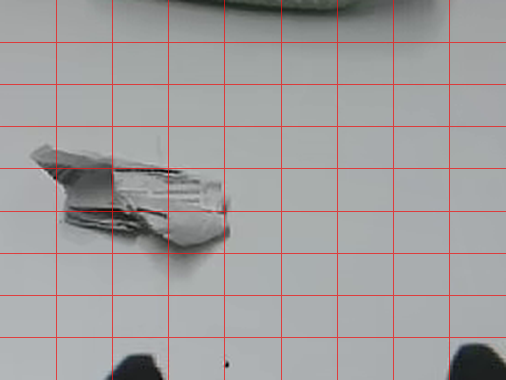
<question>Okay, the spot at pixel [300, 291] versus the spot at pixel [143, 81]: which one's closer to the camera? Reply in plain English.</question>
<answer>The spot at pixel [300, 291] is in front.</answer>
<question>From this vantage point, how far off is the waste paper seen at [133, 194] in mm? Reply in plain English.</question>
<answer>412 millimeters from the camera.</answer>
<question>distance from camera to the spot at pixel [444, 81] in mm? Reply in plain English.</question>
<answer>The spot at pixel [444, 81] sits about 481 millimeters away.</answer>
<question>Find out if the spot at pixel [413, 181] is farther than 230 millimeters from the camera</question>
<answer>yes</answer>
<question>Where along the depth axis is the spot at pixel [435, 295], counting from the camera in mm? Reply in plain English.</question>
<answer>393 millimeters or so.</answer>
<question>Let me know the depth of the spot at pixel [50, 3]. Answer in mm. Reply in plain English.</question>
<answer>It's 506 millimeters away.</answer>
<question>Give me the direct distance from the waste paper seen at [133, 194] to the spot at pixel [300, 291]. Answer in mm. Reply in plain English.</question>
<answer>88 millimeters</answer>
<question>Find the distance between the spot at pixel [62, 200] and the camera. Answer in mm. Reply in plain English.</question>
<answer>422 millimeters or so.</answer>
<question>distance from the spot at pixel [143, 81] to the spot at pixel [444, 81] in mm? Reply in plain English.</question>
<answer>About 160 millimeters.</answer>
